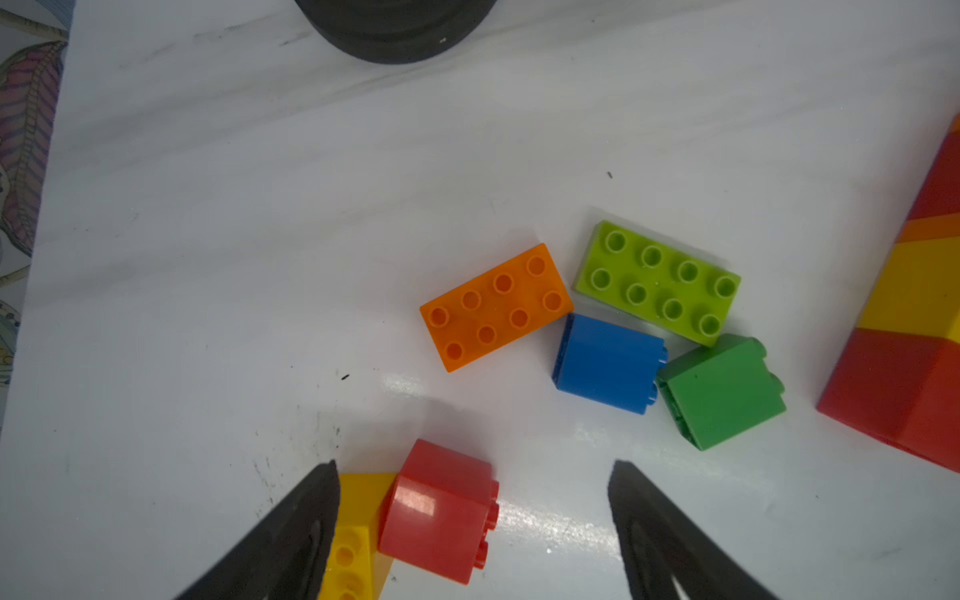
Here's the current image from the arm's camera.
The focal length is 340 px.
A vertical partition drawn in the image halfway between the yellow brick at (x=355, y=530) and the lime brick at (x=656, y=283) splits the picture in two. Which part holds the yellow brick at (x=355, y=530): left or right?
left
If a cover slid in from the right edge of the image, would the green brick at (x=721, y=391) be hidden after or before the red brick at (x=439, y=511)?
before
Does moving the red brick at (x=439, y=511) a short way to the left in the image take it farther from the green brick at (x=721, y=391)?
yes
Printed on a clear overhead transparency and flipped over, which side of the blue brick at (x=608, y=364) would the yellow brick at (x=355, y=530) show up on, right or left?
right
